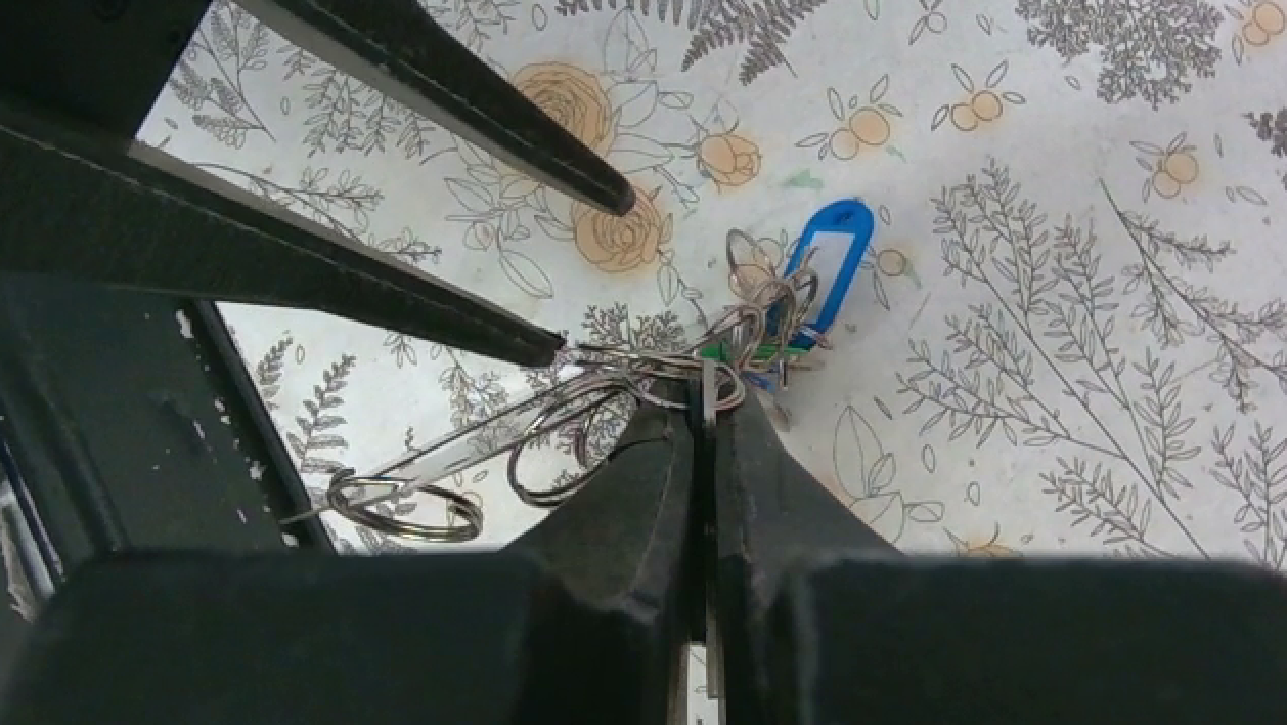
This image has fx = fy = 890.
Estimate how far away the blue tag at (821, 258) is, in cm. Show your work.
True size ≈ 2.0 cm
Endpoints: (795, 246), (856, 274)
Size in the image = √((856 - 795)² + (274 - 246)²) = 67 px
Depth = focal length · true size / size in the image = 890 · 2.0 / 67 = 26.6 cm
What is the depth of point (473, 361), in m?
0.258
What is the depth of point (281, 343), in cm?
26.0
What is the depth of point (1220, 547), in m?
0.242
